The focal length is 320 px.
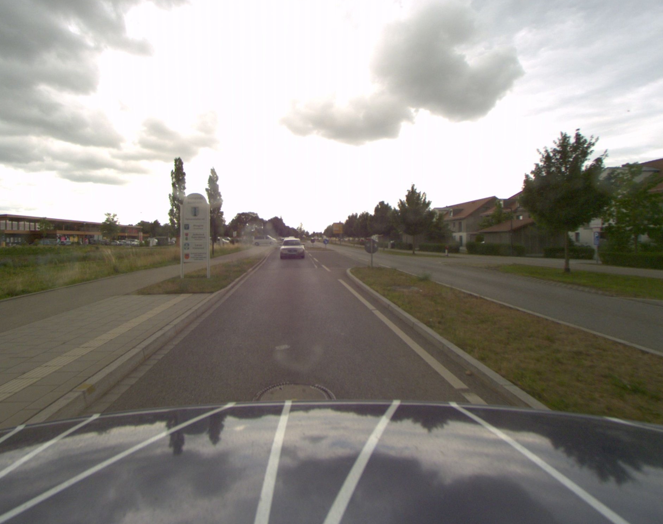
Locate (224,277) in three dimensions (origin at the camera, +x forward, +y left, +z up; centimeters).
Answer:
(1145, 402, -55)

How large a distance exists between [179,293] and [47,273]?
1301cm

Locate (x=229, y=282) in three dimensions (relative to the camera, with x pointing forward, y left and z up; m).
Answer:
(10.40, 3.48, -0.68)

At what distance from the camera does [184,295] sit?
7.79 metres

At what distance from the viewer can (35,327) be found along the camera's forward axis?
5222mm

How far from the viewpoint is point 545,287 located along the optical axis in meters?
11.5

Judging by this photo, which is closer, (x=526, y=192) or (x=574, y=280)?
(x=574, y=280)

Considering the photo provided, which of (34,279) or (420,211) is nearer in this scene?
(34,279)

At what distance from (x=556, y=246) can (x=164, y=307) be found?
30901mm

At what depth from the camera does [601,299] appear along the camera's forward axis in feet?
31.2

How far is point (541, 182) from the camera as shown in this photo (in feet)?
51.6

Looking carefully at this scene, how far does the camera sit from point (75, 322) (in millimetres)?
5495

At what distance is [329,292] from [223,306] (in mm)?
3096

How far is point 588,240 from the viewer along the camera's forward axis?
41.9 meters

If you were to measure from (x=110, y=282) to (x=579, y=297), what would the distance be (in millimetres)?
14770

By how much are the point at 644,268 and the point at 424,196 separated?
1891 centimetres

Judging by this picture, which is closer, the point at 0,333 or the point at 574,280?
the point at 0,333

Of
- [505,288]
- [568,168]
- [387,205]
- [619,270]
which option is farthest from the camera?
[387,205]

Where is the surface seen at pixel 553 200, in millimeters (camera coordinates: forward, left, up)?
(15069, -9317, 2699)

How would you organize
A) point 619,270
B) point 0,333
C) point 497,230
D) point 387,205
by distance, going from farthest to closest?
point 387,205
point 497,230
point 619,270
point 0,333

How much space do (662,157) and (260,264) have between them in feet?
149

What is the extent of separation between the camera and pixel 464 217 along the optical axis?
68.9 metres

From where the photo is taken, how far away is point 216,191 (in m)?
58.2
